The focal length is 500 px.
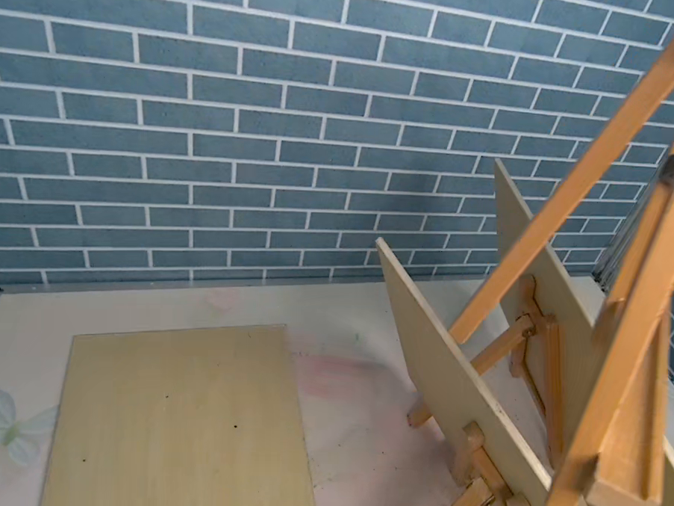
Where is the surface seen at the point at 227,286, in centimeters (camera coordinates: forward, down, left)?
(85.9, 5.2, 17.8)

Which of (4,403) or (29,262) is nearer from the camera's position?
(4,403)

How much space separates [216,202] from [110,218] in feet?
0.503

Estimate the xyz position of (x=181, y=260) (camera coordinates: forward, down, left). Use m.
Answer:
(0.876, 0.011, 0.257)

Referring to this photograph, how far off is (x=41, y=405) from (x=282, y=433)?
0.992ft

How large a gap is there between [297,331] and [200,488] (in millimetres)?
259

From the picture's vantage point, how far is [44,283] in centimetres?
84.5

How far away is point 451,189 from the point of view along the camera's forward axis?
898 millimetres

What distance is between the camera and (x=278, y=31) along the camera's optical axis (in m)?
0.654

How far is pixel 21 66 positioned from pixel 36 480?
45.2cm

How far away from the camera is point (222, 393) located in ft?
2.352

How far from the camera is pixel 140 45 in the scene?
63.9 centimetres

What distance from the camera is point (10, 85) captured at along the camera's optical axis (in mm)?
646

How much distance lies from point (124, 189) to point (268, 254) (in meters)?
0.252

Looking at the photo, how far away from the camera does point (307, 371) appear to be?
766mm

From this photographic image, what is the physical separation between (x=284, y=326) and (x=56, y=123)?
0.410m

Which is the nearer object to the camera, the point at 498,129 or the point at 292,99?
the point at 292,99

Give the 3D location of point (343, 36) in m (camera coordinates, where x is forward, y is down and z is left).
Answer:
(0.676, -0.274, -0.011)

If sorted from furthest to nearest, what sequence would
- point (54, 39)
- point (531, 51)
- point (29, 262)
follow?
1. point (29, 262)
2. point (531, 51)
3. point (54, 39)

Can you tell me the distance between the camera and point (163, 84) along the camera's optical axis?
676 millimetres

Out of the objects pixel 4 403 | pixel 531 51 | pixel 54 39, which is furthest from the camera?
pixel 531 51

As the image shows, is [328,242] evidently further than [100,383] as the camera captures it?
Yes

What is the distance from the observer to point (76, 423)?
662 mm
